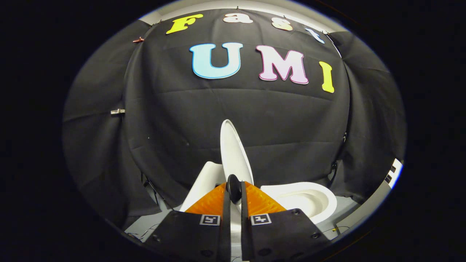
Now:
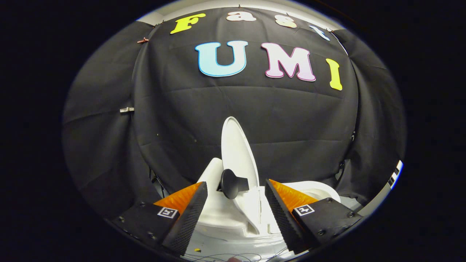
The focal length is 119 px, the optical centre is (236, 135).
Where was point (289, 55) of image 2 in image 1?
[284, 58]
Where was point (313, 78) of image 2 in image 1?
[306, 81]
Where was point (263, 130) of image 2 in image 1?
[256, 133]
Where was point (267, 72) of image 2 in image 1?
[261, 74]
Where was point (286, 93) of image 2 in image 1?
[279, 96]
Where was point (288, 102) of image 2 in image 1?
[281, 105]
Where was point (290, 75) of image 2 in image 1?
[284, 77]
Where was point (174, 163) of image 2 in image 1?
[166, 167]
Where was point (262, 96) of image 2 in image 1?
[255, 98]
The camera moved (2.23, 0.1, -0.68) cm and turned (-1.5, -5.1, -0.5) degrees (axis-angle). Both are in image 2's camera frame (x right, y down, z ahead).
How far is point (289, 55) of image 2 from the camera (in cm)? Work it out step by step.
In image 1: (284, 58)
Lens distortion: too large to triangulate
Depth ≈ 54.1 cm
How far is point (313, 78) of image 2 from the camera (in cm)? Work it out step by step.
In image 1: (306, 81)
Lens distortion: too large to triangulate
Depth ≈ 58.7 cm
